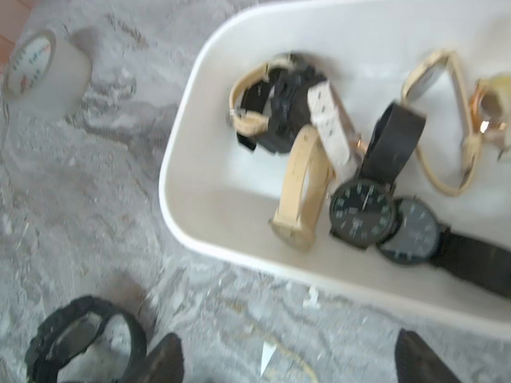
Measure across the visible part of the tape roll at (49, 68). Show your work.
Actual size ≈ 9.2 cm
Edges: (28, 110), (66, 40)
Size in pixels = √((66 - 28)² + (110 - 40)²) = 80 px
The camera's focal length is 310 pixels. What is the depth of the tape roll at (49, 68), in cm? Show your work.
Depth = focal length × actual size / size in pixels = 310 × 9.2 / 80 = 35.6 cm
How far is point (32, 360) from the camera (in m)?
0.232
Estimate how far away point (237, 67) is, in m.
0.253
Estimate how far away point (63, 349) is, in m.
0.248
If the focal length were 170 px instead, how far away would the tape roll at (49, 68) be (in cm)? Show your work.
Depth = focal length × actual size / size in pixels = 170 × 9.2 / 80 = 19.5 cm
